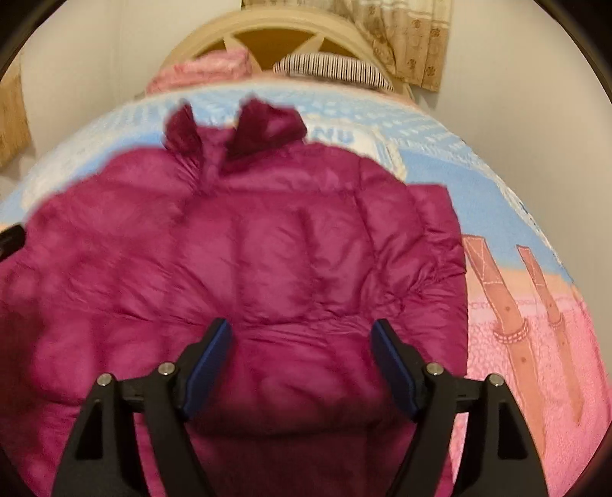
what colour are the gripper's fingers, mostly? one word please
black
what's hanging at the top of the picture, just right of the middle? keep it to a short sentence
it's a patterned curtain.
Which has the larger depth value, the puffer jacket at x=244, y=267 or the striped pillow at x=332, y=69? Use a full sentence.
Comparing the puffer jacket at x=244, y=267 with the striped pillow at x=332, y=69, the object at greater depth is the striped pillow.
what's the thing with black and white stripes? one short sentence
it's a pillow.
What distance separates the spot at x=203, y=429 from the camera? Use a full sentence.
The spot at x=203, y=429 sits 8.1cm from the camera.
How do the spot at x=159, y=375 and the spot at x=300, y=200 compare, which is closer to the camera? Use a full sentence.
When the spot at x=159, y=375 and the spot at x=300, y=200 are compared by distance to the camera, the closer is the spot at x=159, y=375.
